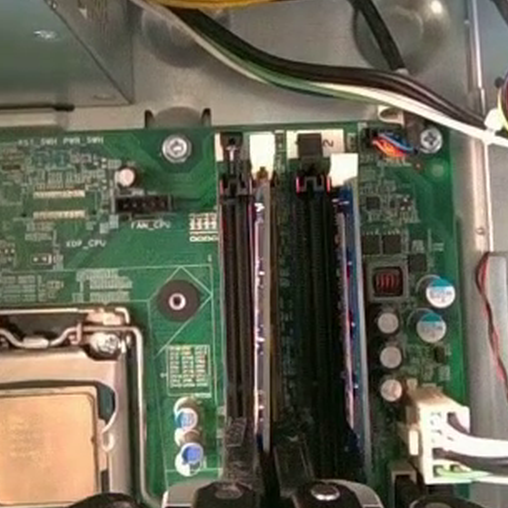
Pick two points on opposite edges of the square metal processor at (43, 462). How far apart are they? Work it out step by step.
True span ≈ 3.2 cm
Opposite edges: (40, 388), (45, 506)
Span in the image = √((45 − 40)² + (506 − 388)²) = 118 px
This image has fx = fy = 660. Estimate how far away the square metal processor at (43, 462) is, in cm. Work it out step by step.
Depth = focal length × true span / span in the image = 660 × 3.2 / 118 = 17.9 cm
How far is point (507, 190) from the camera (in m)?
0.196
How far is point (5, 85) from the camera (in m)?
0.169
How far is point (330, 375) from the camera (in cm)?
17.5
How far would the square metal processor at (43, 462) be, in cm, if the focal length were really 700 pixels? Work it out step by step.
Depth = focal length × true span / span in the image = 700 × 3.2 / 118 = 19.0 cm
